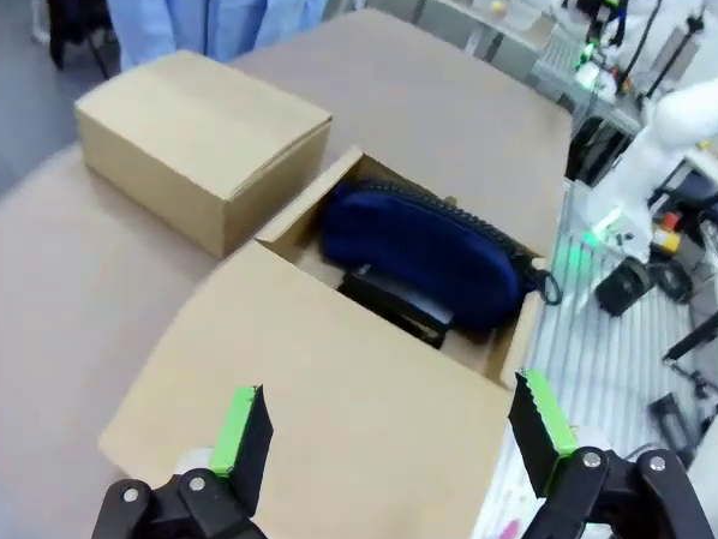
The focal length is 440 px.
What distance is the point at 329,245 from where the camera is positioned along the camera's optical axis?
44.3cm

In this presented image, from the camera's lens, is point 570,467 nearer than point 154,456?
Yes

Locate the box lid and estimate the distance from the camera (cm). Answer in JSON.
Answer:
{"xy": [334, 405], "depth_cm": 28.2}

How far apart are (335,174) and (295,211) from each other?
0.068 metres

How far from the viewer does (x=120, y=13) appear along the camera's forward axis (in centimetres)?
52.9

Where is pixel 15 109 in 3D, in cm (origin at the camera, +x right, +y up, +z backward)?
(-161.4, 75.6, -148.2)

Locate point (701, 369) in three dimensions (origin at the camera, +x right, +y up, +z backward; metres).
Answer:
(0.728, -0.208, -0.705)

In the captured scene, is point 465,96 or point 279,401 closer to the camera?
point 279,401

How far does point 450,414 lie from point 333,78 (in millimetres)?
609

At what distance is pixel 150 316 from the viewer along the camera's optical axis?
370 millimetres

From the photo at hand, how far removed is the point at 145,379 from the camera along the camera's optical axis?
0.261 meters

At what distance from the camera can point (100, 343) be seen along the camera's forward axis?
0.340 metres

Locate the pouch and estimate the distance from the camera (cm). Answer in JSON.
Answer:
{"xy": [423, 252], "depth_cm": 40.5}

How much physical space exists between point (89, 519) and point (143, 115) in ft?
1.246

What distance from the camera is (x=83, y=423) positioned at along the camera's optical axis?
296mm

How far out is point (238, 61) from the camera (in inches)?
26.49

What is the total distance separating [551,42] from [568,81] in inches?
20.02

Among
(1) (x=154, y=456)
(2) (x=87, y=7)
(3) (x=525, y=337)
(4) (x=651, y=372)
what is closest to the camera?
(1) (x=154, y=456)

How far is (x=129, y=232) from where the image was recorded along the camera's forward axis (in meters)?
0.414

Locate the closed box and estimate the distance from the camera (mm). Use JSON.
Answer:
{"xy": [202, 139], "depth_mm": 394}
